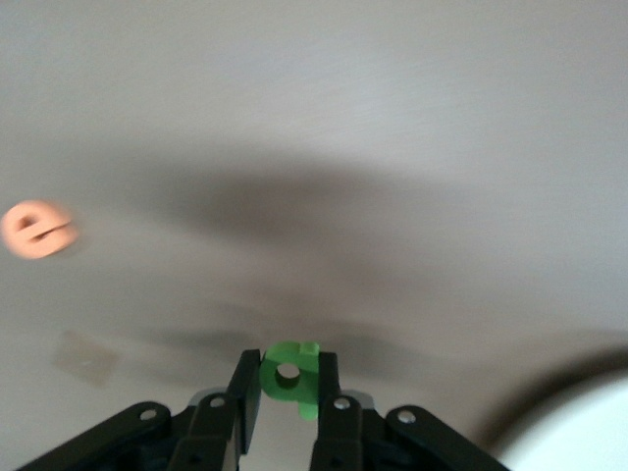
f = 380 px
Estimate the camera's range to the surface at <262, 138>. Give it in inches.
6.5 inches, roughly.
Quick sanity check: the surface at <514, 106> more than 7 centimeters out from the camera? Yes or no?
Yes.
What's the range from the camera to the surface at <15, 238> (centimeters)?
It's about 17.0 centimeters away.
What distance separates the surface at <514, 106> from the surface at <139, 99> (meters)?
I'd say 0.161 meters.
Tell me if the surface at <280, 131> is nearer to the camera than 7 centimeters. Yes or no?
No.
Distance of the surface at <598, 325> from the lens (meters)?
Somewhere near 0.180 meters.
